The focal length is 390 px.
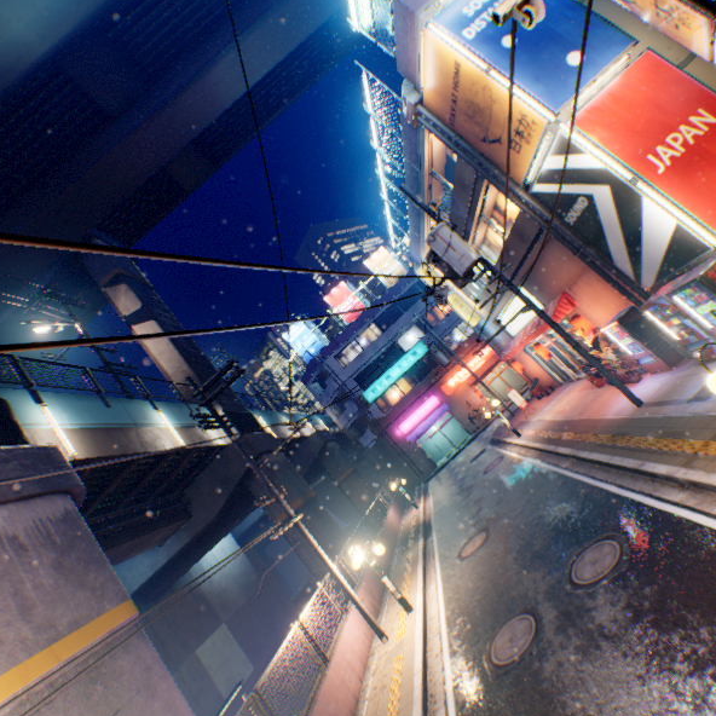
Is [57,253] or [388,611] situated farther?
[57,253]

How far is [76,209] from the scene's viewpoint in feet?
69.5

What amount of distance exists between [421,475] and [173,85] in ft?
109

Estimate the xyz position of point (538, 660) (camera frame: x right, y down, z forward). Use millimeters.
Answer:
(2862, 4769, 6101)

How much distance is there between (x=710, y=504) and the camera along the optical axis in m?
5.94

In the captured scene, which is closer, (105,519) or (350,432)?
(105,519)

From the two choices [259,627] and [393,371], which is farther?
[393,371]

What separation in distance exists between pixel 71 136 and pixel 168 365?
12.5m

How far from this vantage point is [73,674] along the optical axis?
6651 millimetres

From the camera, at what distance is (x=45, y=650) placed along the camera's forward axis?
6536 millimetres

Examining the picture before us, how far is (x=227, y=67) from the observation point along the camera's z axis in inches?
814

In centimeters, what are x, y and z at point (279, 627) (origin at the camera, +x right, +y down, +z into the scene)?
(-528, 1840, 2696)

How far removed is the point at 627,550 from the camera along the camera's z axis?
260 inches

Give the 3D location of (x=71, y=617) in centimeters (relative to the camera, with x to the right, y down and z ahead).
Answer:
(-515, 468, 721)

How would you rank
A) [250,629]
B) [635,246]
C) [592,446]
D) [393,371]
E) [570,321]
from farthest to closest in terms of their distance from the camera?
[393,371], [250,629], [570,321], [592,446], [635,246]

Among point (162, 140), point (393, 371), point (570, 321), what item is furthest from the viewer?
point (393, 371)

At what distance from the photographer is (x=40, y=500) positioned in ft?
27.5

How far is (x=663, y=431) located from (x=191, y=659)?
2336 cm

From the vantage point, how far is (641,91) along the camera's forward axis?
885 cm

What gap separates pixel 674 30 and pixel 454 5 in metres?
7.23

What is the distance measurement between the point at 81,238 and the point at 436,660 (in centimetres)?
2628

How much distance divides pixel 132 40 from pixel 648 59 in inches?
851

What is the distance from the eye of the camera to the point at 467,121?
11.5 metres
